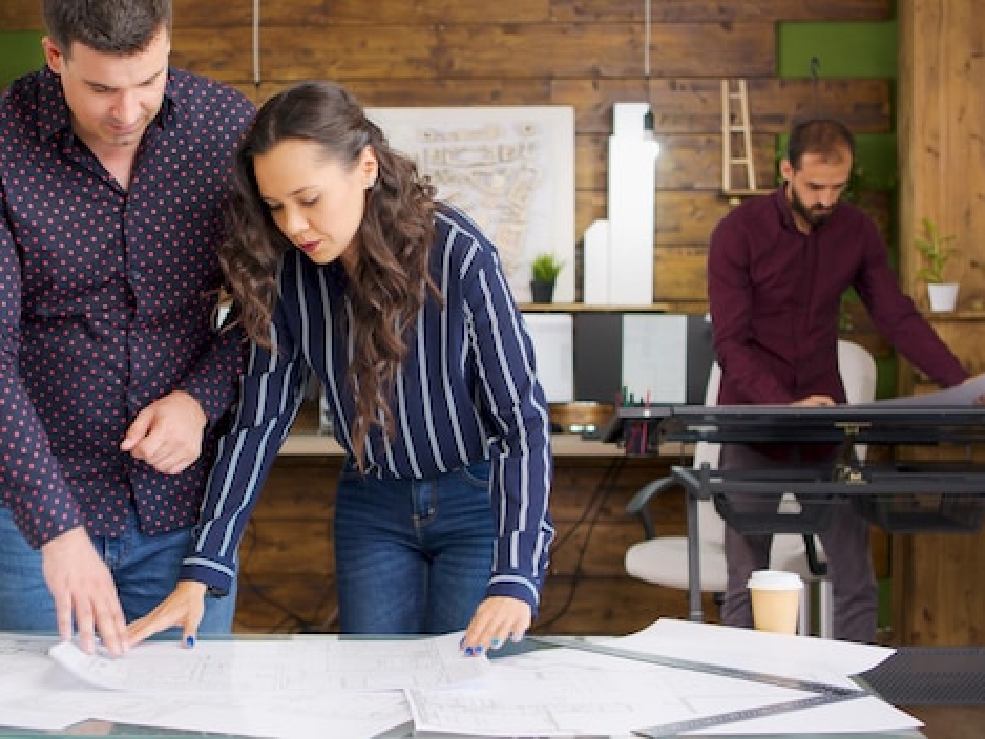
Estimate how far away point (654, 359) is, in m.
5.535
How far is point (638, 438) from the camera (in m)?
3.627
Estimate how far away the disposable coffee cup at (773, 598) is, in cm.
193.4
